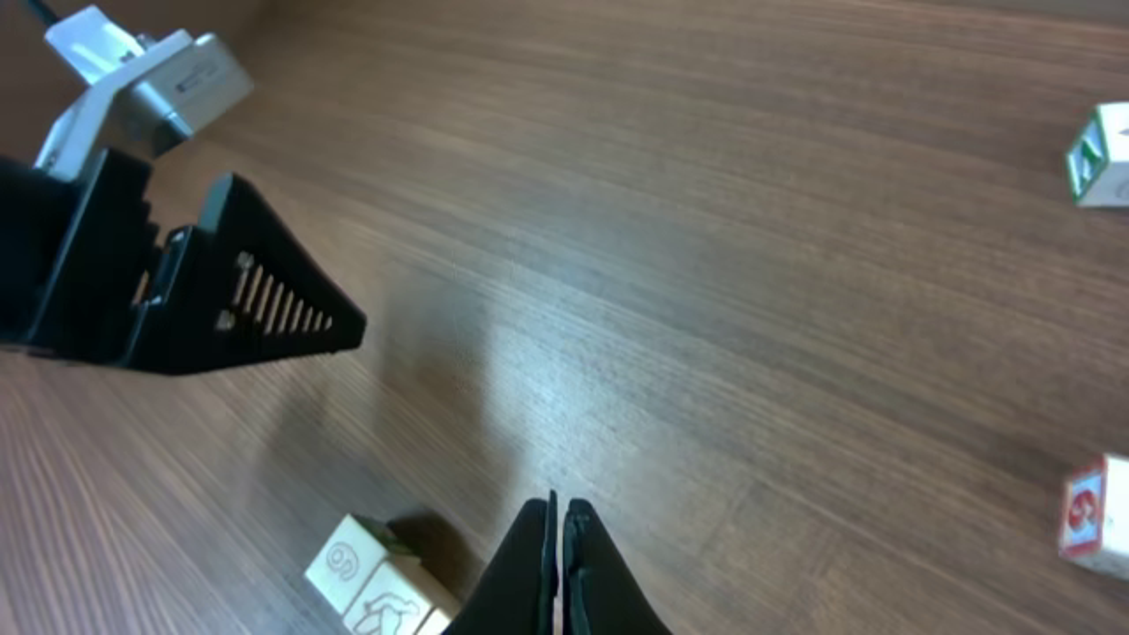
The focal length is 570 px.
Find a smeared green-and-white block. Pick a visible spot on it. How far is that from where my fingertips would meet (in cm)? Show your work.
Where the fingertips would meet: at (557, 525), depth ≈ 9.5 cm
Smeared green-and-white block: at (1099, 150), depth ≈ 22.3 cm
Forward = object depth - fingertip depth = 22.3 - 9.5 = 12.8 cm
Right of the fingertips ≈ 21.3 cm
Down from the fingertips ≈ -10.0 cm
Straight-line distance = √(forward² + right² + down²) = √(12.8² + 21.3² + (-10.0)²) = 26.8 cm
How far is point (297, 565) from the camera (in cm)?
27.7
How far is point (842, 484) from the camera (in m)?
0.221
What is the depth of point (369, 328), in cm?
33.4
